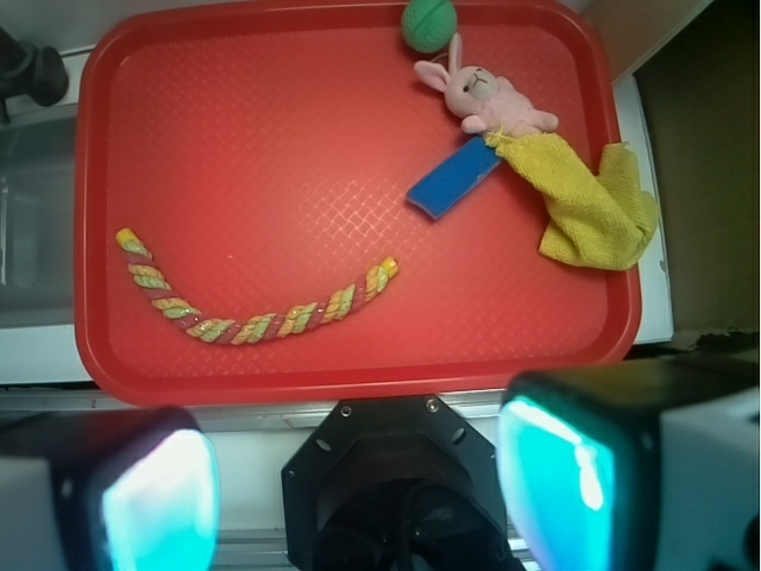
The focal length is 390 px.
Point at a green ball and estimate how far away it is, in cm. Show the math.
Pixel: (428, 23)
Edges: (401, 27), (456, 27)
Span in pixels = 456 - 401 = 55 px
Physical span ≈ 4.0 cm
Depth = focal length · physical span / span in pixels = 390 · 4.0 / 55 = 28.4 cm
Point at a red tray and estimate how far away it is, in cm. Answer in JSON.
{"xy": [357, 374], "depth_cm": 28.2}
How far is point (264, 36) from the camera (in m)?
0.300
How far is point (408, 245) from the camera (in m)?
0.293
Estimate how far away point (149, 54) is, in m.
0.298
